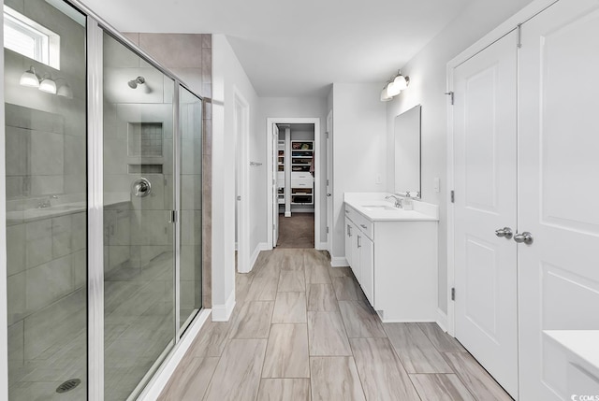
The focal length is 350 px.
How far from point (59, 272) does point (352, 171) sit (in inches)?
146

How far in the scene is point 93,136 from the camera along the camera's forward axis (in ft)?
4.79

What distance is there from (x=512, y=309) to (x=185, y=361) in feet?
6.61

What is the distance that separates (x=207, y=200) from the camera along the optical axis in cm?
300

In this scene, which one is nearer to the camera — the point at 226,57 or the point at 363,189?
the point at 226,57

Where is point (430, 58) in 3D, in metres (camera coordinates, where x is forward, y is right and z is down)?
(3.09, 1.15, -1.26)

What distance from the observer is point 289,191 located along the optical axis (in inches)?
383

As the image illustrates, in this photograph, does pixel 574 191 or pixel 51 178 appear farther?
pixel 574 191

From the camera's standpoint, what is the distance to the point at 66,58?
1.30 metres

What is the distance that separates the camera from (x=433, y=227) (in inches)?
115

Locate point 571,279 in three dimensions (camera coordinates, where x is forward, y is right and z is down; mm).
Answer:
(1523, 1186, 343)

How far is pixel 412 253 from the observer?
2.92m

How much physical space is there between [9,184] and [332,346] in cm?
212

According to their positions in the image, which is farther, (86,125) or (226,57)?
(226,57)

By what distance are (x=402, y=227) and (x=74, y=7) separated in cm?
253

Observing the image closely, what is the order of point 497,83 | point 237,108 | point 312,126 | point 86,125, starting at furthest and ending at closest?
point 312,126
point 237,108
point 497,83
point 86,125

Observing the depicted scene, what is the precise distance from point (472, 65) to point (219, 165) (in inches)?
80.3

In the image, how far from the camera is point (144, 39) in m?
3.01

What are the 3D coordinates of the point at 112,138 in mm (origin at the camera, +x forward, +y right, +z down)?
(1617, -865, -286)

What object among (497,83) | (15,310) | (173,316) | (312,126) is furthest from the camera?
(312,126)

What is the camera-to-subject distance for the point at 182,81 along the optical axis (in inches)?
99.7

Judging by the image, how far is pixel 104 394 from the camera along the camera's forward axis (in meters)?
1.55

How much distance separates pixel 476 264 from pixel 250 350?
165 cm
